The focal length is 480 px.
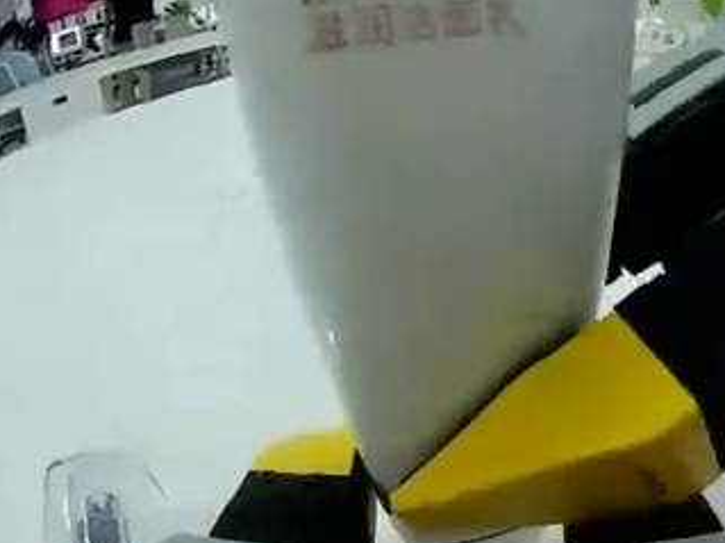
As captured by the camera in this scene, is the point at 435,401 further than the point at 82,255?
No

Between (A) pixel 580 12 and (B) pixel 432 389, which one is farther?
(B) pixel 432 389

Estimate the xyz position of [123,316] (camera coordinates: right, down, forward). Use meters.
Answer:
(-0.134, 0.029, 0.245)

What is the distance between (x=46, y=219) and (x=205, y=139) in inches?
7.90

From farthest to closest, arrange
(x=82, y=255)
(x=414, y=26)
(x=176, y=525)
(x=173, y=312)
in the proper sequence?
(x=82, y=255), (x=173, y=312), (x=176, y=525), (x=414, y=26)

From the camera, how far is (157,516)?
0.144 meters

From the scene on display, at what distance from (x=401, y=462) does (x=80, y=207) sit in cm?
41.9

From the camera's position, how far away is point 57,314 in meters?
0.252

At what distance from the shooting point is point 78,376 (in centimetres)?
20.8

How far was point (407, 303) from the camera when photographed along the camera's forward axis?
0.058 metres

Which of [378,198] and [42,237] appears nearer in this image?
[378,198]

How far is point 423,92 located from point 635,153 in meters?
0.059

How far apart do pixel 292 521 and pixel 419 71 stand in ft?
0.244

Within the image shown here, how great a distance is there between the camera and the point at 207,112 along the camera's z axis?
0.610m

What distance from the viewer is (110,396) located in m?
0.195

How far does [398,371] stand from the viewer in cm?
6.4

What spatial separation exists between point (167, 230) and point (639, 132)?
1.025ft

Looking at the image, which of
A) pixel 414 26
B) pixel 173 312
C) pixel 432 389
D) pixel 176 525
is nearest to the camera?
pixel 414 26

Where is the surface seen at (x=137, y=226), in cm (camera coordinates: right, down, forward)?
(-17.4, -2.9, 34.0)

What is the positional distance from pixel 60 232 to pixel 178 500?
0.297 meters

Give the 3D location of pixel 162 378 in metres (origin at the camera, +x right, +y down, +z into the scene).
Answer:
(-0.092, 0.050, 0.203)

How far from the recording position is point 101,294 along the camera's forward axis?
26.7 centimetres

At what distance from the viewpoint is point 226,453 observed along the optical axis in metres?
0.167
